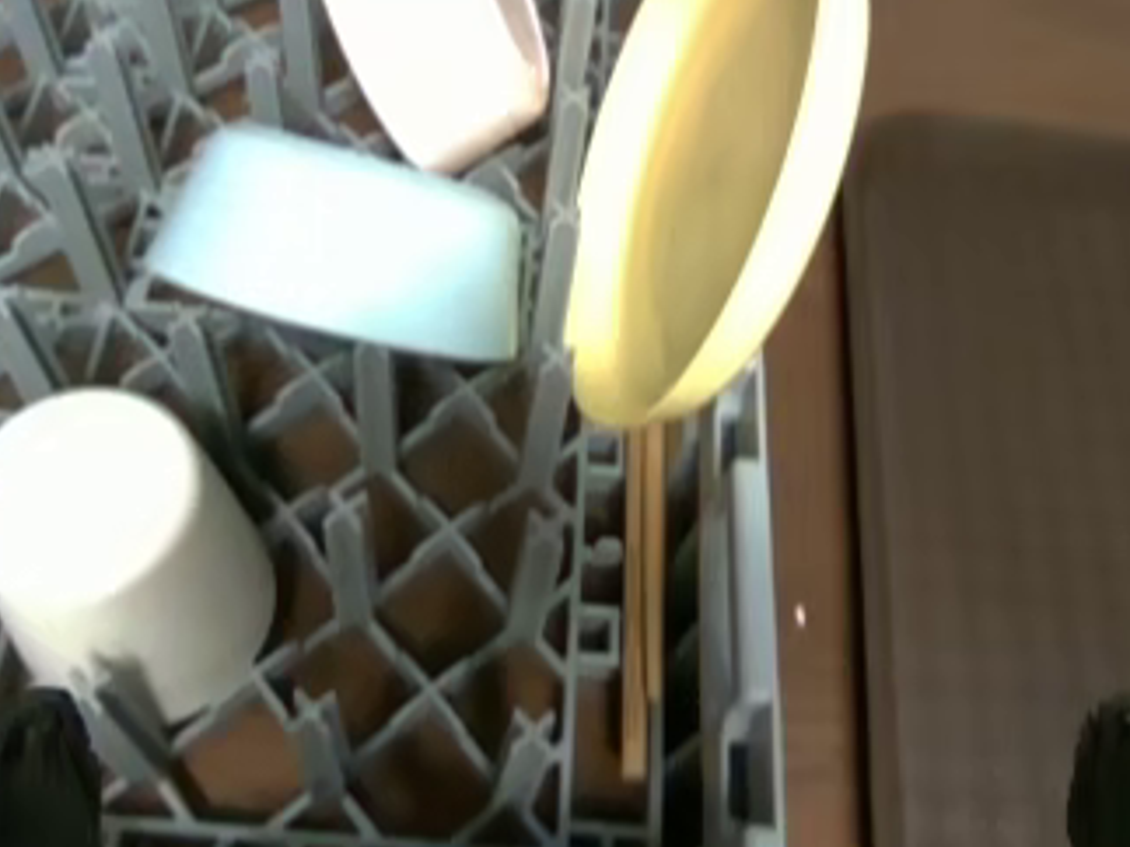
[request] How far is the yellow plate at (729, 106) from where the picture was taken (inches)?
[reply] The yellow plate at (729, 106) sits about 15.1 inches away.
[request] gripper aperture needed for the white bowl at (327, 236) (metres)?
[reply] It's about 0.050 metres across.
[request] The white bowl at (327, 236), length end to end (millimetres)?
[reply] About 104 millimetres.
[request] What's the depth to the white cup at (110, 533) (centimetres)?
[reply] Close to 27.4 centimetres.
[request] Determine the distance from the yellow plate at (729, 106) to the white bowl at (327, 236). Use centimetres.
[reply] Just about 15.0 centimetres.
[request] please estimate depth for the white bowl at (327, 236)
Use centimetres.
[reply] It's roughly 31.1 centimetres from the lens.
